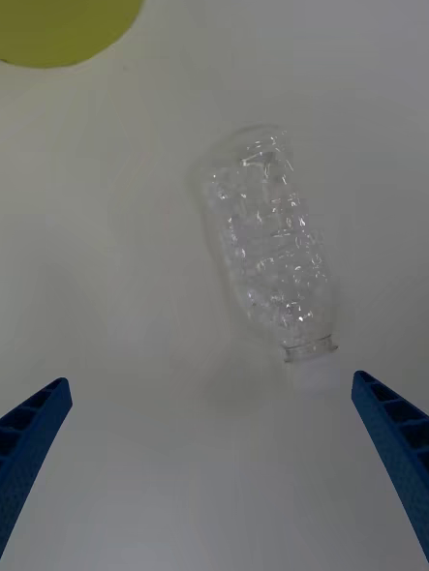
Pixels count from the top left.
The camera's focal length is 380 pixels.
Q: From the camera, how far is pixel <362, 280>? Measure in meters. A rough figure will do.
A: 0.26 meters
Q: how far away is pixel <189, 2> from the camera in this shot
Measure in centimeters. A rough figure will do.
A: 29 centimeters
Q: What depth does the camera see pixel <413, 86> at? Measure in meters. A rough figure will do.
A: 0.27 meters
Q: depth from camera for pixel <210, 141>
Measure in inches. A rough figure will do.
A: 11 inches
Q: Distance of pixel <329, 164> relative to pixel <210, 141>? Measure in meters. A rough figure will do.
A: 0.09 meters
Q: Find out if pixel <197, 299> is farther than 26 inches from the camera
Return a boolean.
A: false
